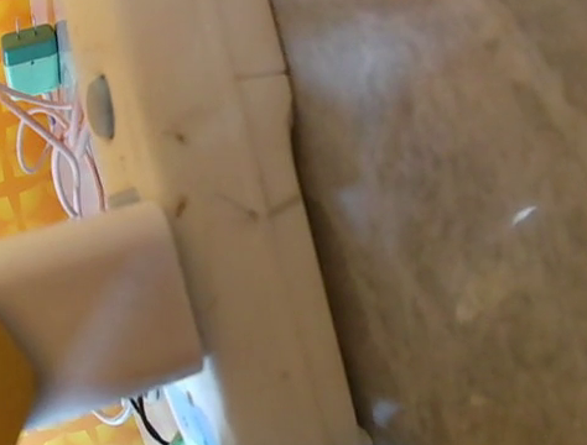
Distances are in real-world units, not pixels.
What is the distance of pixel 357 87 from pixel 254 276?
0.034 m

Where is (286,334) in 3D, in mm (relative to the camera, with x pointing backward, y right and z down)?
(-87, -1, 19)

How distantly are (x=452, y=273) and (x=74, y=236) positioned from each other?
0.172 feet

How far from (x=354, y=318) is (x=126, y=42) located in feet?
0.201

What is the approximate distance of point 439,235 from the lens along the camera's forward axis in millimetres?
69

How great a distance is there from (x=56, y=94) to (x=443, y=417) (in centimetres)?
36.1

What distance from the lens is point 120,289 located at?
70mm

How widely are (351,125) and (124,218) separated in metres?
0.037

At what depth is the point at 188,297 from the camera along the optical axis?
0.079 m

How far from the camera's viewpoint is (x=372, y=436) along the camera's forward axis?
100 mm

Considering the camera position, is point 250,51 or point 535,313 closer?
point 535,313

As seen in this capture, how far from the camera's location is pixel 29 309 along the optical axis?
63mm

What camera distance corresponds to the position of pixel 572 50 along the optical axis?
0.144 feet

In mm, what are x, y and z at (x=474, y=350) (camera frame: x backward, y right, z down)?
(-68, 25, 18)

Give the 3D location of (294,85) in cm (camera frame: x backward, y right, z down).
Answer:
(-8.9, 0.0, -2.4)

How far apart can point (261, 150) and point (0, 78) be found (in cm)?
54.9

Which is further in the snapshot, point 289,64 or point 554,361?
point 289,64

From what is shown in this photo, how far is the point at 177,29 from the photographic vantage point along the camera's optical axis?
0.077m

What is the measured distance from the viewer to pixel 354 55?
0.073 meters

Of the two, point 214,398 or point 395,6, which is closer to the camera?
point 395,6

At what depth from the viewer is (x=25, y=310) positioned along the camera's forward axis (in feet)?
0.204
